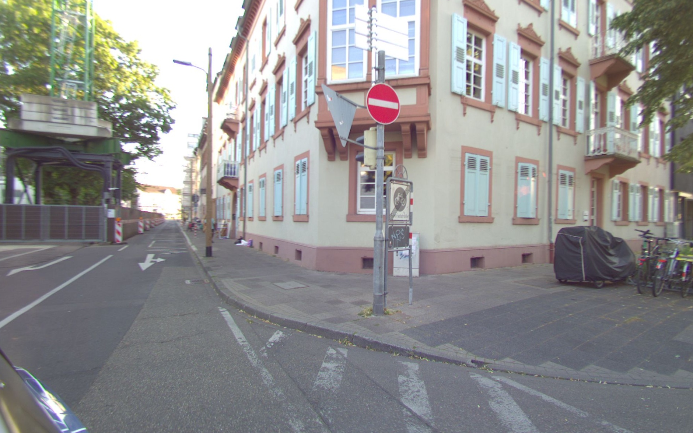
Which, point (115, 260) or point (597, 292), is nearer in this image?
point (597, 292)

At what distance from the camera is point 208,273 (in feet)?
31.8

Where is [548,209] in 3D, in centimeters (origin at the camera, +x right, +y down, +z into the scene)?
(654, -22, 1205)

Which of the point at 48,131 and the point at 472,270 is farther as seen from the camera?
the point at 48,131

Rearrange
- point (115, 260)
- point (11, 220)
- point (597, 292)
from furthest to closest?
point (11, 220), point (115, 260), point (597, 292)

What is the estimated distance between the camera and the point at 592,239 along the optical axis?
7695 millimetres

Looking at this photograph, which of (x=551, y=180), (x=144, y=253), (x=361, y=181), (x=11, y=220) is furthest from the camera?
(x=11, y=220)

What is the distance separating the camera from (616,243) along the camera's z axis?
7391mm

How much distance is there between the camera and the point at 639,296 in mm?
7138

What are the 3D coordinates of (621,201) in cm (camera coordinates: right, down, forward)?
(1181, -62, 1603)

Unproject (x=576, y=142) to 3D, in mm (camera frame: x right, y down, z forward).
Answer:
(8068, -2527, 13090)

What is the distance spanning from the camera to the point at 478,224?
390 inches

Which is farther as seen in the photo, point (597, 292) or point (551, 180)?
point (551, 180)

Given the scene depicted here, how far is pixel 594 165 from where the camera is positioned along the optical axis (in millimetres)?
13410

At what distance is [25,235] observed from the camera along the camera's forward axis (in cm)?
1813

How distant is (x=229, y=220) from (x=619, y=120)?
2184 centimetres

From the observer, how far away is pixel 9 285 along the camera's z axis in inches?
317

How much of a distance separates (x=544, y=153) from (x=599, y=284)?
5485mm

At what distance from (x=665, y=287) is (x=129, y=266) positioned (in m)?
13.6

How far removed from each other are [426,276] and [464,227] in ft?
6.03

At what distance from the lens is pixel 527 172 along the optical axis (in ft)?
36.5

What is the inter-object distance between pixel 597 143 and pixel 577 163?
1055mm

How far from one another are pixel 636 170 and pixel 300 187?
15.4 meters
